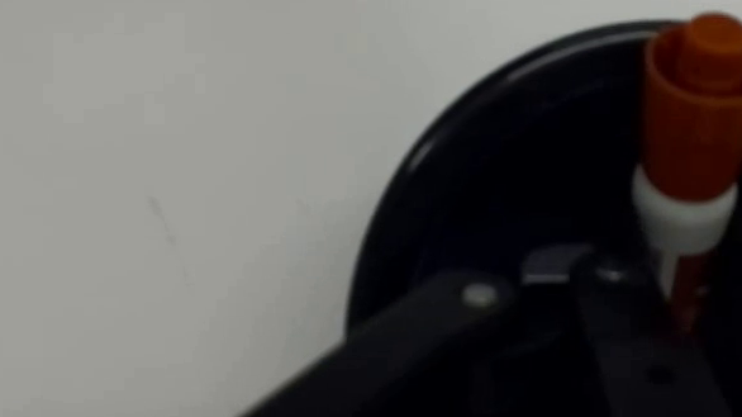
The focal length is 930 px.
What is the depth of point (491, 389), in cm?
11.8
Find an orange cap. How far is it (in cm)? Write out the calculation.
Position in the image: (710, 62)
Opposite edges: (705, 199), (714, 13)
Apparent size = √((714 − 705)² + (199 − 13)²) = 186 px
Real size ≈ 2.7 cm
Depth = focal length × real size ÷ apparent size = 930 × 2.7 ÷ 186 = 13.5 cm
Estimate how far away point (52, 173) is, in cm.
23.0
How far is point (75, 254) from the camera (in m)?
0.229
